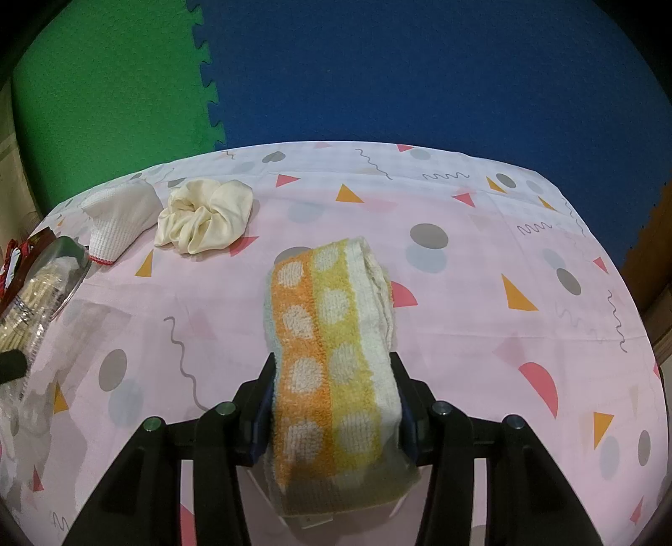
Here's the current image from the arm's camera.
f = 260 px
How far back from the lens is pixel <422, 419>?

0.070 m

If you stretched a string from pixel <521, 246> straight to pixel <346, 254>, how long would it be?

0.174 m

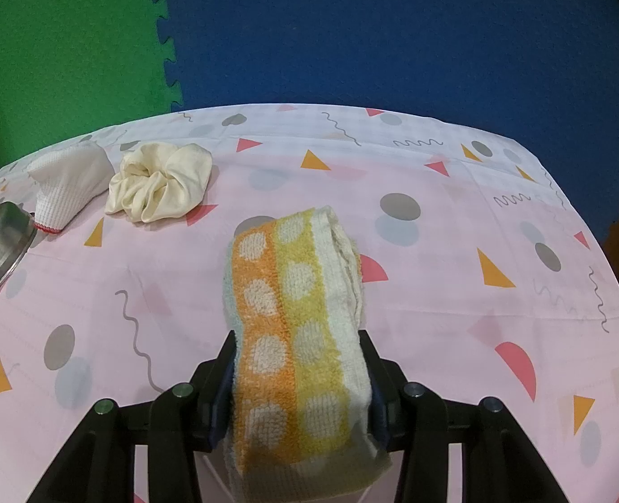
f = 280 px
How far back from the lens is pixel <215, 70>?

0.309 m

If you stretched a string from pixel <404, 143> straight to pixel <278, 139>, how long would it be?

0.133 m

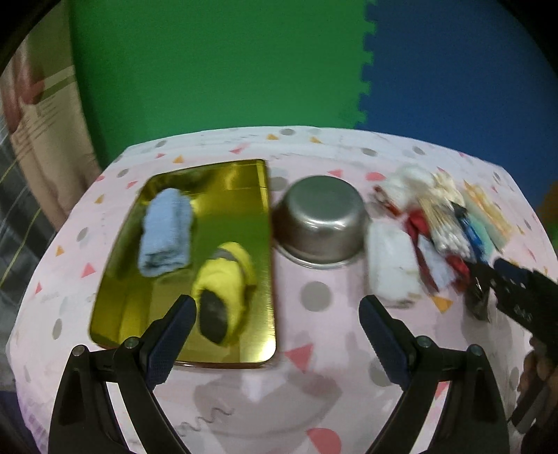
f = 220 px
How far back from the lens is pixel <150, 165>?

0.381 m

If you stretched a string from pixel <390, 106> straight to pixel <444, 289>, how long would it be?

0.406 m

